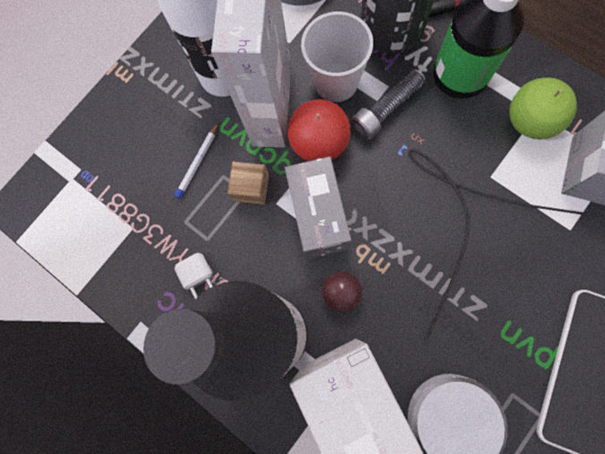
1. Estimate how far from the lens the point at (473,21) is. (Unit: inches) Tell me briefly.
Looks like 16.7 inches.
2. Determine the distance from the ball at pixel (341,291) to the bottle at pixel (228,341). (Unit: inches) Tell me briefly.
Somewhere around 9.6 inches.
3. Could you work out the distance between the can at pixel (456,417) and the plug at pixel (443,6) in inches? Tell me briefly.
My estimate is 17.3 inches.
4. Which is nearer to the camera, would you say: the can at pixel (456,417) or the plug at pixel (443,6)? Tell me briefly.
The can is nearer the lens.
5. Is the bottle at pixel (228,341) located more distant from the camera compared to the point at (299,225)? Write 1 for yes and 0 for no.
0
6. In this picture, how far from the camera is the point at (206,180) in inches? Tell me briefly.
It's about 20.7 inches away.
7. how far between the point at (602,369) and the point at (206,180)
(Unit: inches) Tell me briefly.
Looks like 17.5 inches.
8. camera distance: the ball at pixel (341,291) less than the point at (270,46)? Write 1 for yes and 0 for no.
0
